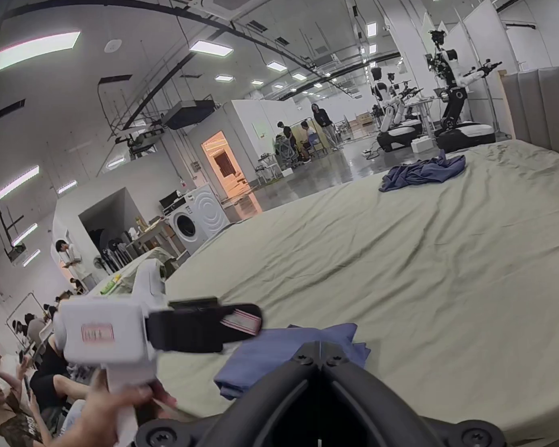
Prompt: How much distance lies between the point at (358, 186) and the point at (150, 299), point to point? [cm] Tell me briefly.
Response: About 98.9 cm.

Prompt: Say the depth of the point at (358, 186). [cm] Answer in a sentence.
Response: It's about 102.1 cm away.

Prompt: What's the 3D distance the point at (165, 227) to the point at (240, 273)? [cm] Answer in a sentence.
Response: The distance is about 334.6 cm.

